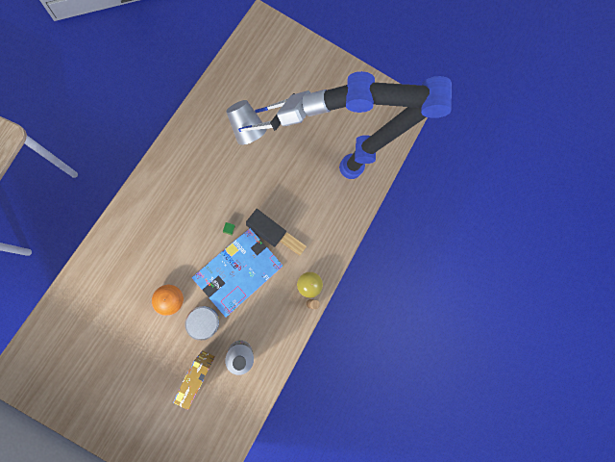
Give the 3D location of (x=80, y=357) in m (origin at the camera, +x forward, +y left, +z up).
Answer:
(1.004, 0.574, -0.319)

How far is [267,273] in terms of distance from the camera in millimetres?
1098

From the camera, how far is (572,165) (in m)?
2.142

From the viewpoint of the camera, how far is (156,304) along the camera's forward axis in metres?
0.991

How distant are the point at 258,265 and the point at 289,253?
0.096 meters

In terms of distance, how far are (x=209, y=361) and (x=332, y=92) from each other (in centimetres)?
66.9

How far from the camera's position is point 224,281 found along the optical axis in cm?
107.7

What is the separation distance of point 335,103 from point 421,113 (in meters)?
0.170

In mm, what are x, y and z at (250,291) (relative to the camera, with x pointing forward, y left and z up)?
(1083, 155, -162)

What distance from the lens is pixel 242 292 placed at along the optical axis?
1079 millimetres

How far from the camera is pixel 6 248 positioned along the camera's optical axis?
149.0 cm

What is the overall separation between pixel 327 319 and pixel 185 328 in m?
0.899

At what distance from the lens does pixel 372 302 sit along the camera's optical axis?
1.860 m

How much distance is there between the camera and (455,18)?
7.171ft

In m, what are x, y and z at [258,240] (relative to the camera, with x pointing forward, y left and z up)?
(1.108, 0.138, -0.025)

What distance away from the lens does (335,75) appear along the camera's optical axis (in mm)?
1240

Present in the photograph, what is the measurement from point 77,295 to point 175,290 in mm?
262

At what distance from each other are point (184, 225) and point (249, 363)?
41.2 cm
